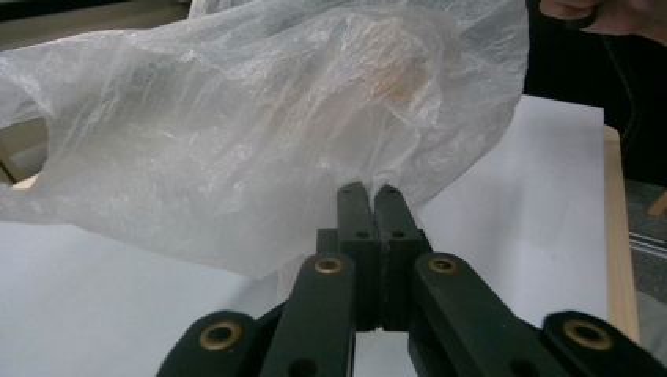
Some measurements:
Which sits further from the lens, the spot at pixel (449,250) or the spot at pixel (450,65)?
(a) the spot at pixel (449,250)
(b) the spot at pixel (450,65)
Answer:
(a) the spot at pixel (449,250)
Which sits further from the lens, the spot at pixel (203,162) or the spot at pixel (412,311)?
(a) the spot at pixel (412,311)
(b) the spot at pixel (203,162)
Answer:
(b) the spot at pixel (203,162)
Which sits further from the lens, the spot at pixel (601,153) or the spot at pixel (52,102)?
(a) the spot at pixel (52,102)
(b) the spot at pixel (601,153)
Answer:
(b) the spot at pixel (601,153)
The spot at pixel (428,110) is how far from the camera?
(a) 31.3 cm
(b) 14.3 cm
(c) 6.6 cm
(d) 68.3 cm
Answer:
(b) 14.3 cm
